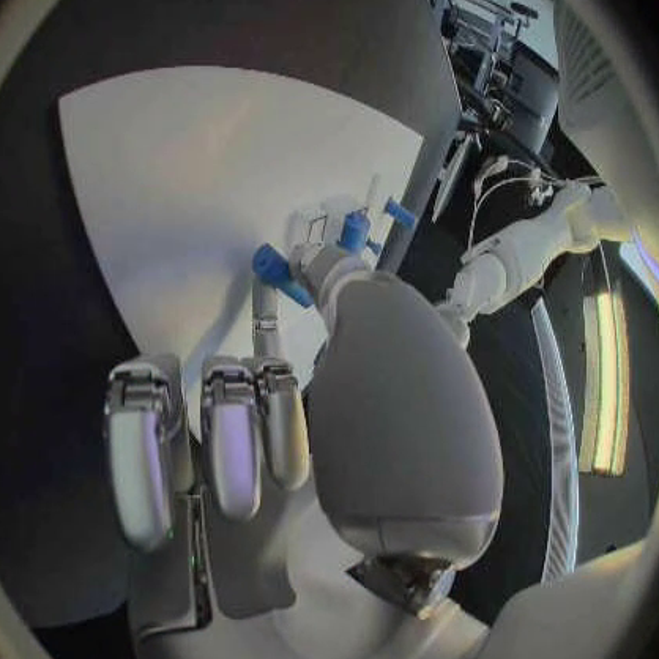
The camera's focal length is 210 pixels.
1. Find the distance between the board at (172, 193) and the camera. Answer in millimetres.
~61 mm
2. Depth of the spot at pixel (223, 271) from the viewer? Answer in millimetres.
~105 mm
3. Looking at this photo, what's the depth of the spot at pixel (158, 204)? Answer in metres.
~0.058 m
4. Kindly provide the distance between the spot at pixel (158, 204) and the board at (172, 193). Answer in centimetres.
~0.7 cm
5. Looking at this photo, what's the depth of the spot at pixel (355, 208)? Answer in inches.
~6.4 in
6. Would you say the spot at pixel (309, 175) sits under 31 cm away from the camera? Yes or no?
yes
